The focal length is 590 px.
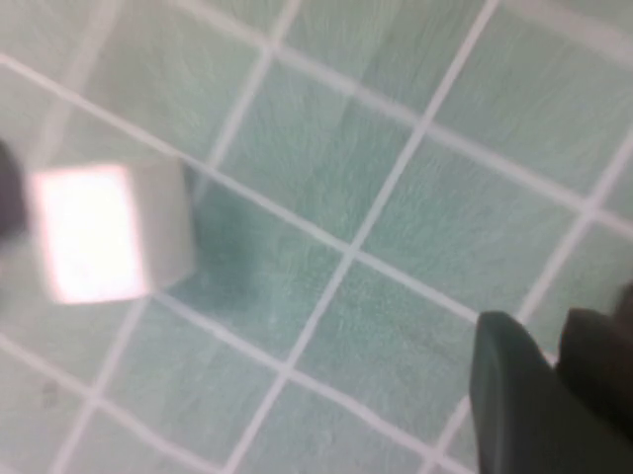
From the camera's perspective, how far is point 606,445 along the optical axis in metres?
0.070

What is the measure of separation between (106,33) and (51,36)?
0.060ft

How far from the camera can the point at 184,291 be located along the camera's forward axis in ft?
0.600

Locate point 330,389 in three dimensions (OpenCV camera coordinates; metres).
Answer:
(0.007, 0.044, 0.177)

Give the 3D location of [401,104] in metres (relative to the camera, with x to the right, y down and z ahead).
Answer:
(0.026, -0.039, 0.166)

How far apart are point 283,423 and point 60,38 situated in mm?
136

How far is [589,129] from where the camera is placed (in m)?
0.158

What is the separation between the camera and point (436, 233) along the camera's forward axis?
16.7cm

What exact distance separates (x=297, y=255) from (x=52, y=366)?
0.089 meters

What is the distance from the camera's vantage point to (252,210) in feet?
0.579

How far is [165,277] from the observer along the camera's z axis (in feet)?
0.505

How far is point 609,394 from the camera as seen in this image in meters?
0.102

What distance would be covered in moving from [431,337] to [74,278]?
0.321ft

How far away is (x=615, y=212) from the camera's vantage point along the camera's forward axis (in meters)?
0.159

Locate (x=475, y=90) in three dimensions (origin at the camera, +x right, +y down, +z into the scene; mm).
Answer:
(45, -42, 163)

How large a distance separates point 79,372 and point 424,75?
0.459ft

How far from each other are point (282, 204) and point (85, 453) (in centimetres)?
10.4

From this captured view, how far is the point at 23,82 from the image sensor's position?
187 mm
